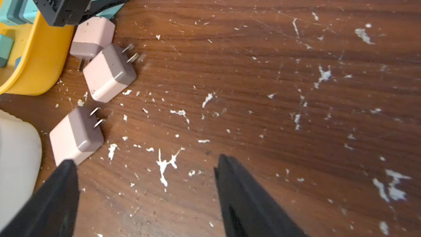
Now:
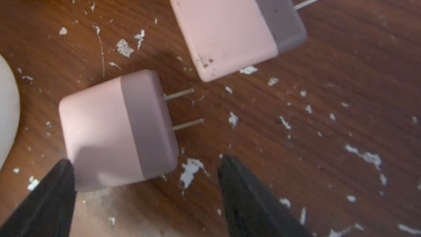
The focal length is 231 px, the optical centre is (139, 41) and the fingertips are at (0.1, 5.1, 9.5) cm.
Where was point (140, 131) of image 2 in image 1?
[76, 134]
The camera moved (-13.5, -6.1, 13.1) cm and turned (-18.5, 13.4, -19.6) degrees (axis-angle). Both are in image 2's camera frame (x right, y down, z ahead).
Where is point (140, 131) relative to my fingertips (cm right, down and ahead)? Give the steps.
In image 1: (76, 134)
Lens distortion: small
Corrected for the turn = (76, 134) rotated by (18.5, -13.4, 19.6) degrees = (2, 25)
Parallax in x = 2 − 140 = -138 px
Pixels from centre = 2 − 139 = -137 px
Depth = (focal length × move right − pixels from centre × move ahead) ÷ parallax = (231 × (-13.5) − (-137) × 13.1) ÷ (-138) = (-3118.5 − (-1794.7)) ÷ (-138) = -1323.8 ÷ (-138) = 9.6 cm
Right of the camera ≈ 0.1 cm
Down from the camera ≈ 3.5 cm
From the fingertips = (right, down, depth) − fingertips = (0.1, 3.5, 9.6) − (0.1, 5.1, 9.5) = (0.0, -1.6, 0.1) cm
Between the fingers? maybe
